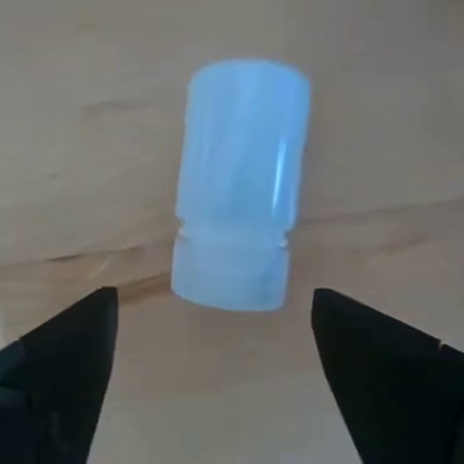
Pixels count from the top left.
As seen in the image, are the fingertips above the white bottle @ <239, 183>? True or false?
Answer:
false
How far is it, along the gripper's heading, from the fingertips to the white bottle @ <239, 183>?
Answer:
11 mm
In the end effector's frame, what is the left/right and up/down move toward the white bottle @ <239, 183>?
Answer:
5 mm right and 29 mm up
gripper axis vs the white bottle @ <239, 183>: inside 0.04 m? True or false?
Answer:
true
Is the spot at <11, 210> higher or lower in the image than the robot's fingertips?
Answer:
higher
